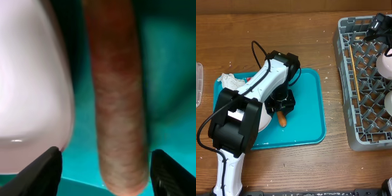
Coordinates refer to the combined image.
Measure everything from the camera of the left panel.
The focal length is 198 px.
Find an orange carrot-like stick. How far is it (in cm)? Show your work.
Pixel: (115, 99)
Endpoints: (94, 88), (142, 83)
Span in pixels = sqrt((142 - 94)^2 + (88 - 83)^2) = 48 px
True span: about 1.8 cm
Depth = focal length * true span / span in pixels = 198 * 1.8 / 48 = 7.4 cm
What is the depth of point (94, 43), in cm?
6.3
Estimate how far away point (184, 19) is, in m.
0.07
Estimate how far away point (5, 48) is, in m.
0.09
